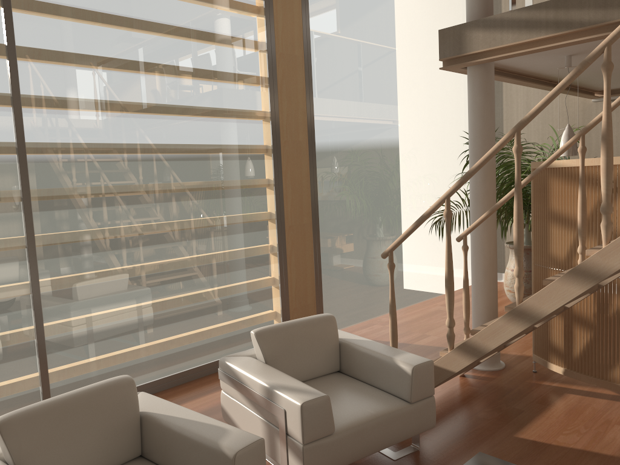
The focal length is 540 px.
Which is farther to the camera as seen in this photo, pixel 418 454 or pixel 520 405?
pixel 520 405

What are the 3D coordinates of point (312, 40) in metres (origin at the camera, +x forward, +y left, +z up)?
(5.24, -0.03, 1.87)

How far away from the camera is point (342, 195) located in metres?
5.62

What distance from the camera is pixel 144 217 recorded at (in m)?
4.06

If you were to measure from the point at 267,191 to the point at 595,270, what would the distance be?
9.77ft

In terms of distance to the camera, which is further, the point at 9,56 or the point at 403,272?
the point at 403,272

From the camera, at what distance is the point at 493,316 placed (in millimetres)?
4301

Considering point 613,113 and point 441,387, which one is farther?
point 613,113

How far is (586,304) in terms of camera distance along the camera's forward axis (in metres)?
3.67

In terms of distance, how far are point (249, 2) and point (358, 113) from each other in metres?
1.68

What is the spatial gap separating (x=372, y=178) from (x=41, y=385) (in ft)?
12.5

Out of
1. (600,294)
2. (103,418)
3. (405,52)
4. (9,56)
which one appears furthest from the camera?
(405,52)

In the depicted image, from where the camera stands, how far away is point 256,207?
15.8 feet

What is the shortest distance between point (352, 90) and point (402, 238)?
2.81 m

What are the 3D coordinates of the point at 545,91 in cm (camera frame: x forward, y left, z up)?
(701, -308, 184)

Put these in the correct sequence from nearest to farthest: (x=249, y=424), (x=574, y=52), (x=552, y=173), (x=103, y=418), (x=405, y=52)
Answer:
(x=103, y=418) < (x=249, y=424) < (x=552, y=173) < (x=574, y=52) < (x=405, y=52)

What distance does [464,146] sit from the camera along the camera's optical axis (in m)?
7.32

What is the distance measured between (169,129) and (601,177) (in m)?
3.02

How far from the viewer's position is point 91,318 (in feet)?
12.5

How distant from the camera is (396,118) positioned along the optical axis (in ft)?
20.4

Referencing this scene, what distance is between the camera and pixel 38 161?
3521mm

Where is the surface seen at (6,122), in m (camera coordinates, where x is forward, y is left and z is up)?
(3.40, 1.92, 0.70)

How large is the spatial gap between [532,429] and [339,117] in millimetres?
3460
